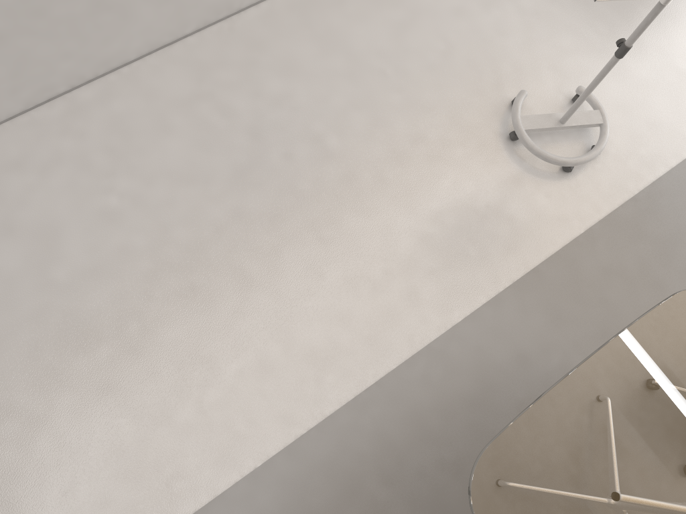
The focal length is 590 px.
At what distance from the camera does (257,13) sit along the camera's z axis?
335 centimetres

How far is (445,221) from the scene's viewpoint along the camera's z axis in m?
3.05

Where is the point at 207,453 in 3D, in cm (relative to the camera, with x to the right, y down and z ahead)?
(-59, 85, 256)

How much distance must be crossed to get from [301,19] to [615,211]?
2.04 m

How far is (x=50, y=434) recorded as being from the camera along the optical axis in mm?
2518

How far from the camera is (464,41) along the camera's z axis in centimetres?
345

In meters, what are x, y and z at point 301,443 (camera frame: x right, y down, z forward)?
(-0.18, 0.82, 2.62)

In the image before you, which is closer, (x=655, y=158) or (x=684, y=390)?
(x=684, y=390)

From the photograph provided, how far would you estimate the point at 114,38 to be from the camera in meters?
2.95

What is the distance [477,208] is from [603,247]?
2.26 feet

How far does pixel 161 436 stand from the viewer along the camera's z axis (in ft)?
8.42

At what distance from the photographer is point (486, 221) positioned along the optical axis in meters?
3.08

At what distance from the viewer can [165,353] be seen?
106 inches

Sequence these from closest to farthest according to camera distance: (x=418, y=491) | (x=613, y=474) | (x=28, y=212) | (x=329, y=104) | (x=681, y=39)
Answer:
1. (x=613, y=474)
2. (x=418, y=491)
3. (x=28, y=212)
4. (x=329, y=104)
5. (x=681, y=39)

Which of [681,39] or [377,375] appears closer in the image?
[377,375]

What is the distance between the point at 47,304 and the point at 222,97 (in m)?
1.35

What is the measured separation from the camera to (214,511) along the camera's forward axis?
8.16 feet

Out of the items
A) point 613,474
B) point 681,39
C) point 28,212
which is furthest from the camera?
point 681,39

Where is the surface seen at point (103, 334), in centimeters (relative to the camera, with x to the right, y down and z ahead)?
(-108, 35, 268)

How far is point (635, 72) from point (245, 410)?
2931 millimetres

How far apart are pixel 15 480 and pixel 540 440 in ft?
6.85

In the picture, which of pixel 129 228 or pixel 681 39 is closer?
pixel 129 228

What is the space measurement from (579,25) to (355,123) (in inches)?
61.9
